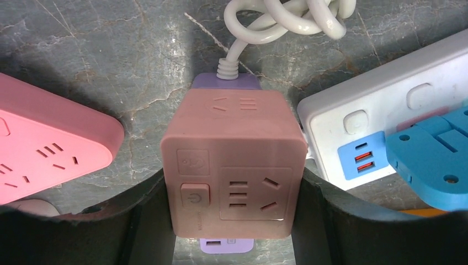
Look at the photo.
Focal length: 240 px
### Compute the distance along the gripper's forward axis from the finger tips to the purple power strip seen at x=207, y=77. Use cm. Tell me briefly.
Close to 5.0 cm.

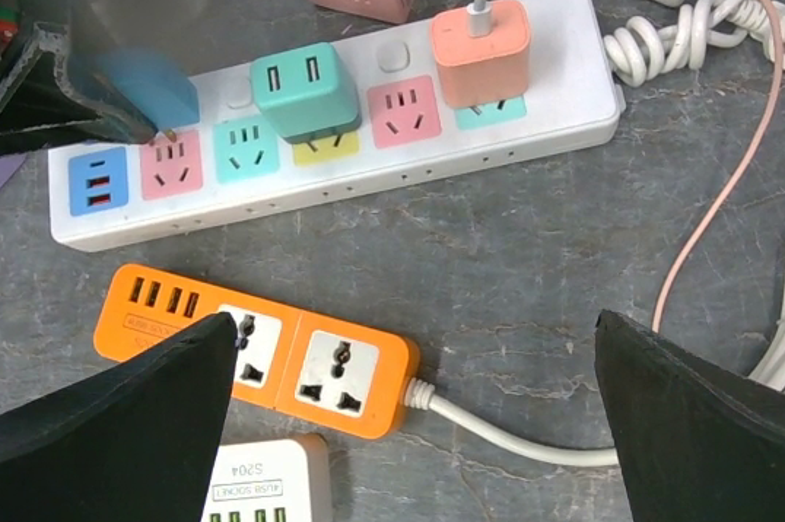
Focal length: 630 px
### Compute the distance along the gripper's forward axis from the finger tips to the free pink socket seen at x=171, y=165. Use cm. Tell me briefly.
Close to 16.3 cm.

